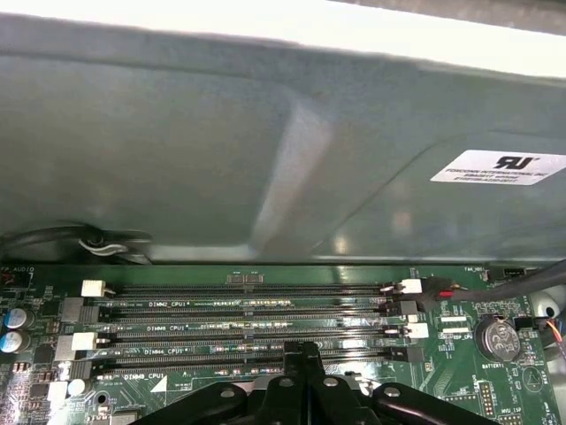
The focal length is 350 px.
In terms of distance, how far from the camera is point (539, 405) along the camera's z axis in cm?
17.9

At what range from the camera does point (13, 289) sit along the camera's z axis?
0.15 metres

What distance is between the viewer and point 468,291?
15.3 cm

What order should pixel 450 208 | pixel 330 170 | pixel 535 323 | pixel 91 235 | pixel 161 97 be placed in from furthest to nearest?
pixel 535 323 → pixel 91 235 → pixel 450 208 → pixel 330 170 → pixel 161 97

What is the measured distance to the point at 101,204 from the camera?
0.348 feet

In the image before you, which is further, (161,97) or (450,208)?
(450,208)

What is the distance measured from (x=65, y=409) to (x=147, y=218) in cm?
9.0

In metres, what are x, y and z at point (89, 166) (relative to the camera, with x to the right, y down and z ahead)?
(-0.046, -0.012, 0.082)

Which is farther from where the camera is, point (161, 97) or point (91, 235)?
point (91, 235)

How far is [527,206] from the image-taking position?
111 mm

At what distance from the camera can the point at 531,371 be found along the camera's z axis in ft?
0.60

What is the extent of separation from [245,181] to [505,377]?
17.9cm

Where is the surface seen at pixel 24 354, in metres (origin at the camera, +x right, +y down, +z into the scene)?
(-0.108, 0.057, 0.144)

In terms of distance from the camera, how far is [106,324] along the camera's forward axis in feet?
0.49

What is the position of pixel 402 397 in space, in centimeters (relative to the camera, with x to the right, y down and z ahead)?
(3.3, 5.0, 9.5)

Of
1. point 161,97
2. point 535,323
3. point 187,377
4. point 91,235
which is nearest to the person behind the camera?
point 161,97

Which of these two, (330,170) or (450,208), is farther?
(450,208)

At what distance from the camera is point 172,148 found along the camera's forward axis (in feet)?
0.24

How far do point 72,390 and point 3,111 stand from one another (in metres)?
0.12

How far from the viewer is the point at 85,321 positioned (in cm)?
13.8

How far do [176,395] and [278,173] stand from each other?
0.12 m

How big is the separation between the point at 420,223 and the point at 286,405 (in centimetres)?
7.6
